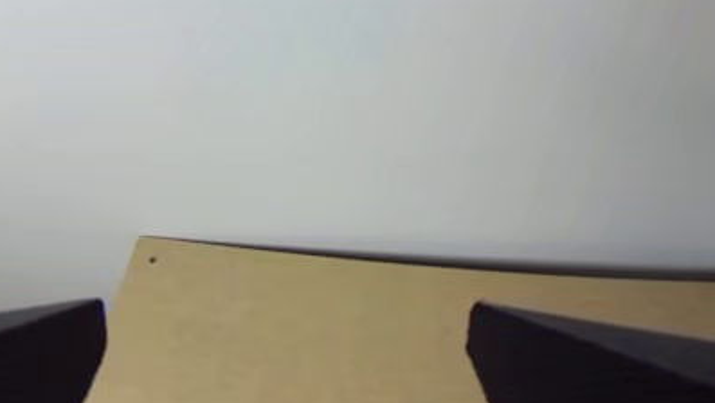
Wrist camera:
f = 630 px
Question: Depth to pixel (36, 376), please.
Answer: 7.7 centimetres

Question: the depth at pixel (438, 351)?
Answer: 53.4 centimetres

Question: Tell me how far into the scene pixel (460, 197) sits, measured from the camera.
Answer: 52.2 centimetres

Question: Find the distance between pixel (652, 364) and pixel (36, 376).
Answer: 7.9 centimetres

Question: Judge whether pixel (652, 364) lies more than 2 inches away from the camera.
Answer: Yes

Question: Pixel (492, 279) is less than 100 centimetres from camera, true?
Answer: Yes

